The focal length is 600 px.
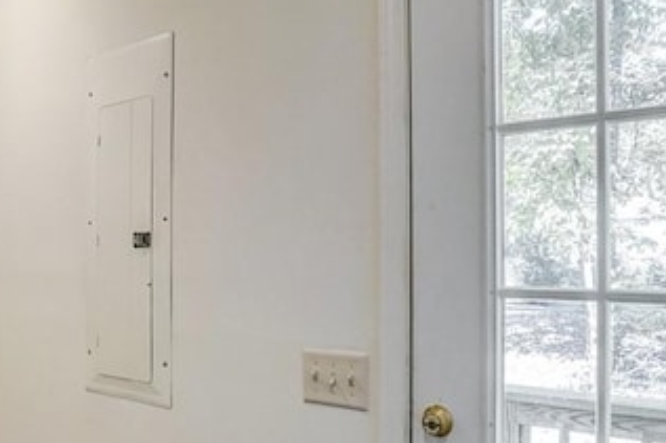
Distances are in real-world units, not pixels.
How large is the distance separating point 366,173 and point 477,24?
354 mm

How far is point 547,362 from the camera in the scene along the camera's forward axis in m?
1.09

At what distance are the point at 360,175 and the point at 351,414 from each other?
53 centimetres

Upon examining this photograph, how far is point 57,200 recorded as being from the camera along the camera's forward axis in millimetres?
1989

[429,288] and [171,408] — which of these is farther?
[171,408]

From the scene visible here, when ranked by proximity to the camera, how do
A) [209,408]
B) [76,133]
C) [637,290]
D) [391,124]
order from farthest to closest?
[76,133] → [209,408] → [391,124] → [637,290]

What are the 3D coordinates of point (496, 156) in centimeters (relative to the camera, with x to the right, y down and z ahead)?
(31, -12, 117)

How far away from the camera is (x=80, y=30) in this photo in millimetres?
1967

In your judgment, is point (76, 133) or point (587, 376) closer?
point (587, 376)

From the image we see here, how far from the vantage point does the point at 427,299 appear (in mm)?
1207

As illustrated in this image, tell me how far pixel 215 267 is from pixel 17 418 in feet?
3.72

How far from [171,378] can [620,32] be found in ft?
4.31

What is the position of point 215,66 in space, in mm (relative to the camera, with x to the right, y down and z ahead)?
(-310, -396, 1601)

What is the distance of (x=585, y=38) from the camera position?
1.13 metres

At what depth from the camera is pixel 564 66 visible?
3.73ft

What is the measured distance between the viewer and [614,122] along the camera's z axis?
108 centimetres

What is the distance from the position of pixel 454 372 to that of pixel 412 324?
0.13 metres

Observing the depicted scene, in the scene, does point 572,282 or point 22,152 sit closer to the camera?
point 572,282

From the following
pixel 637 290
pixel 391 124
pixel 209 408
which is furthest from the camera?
pixel 209 408

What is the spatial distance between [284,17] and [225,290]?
0.68m

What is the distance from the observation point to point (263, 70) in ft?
4.92

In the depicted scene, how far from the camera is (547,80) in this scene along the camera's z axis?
3.77ft

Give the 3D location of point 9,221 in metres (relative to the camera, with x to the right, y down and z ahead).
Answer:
(-1.19, 0.01, 2.16)
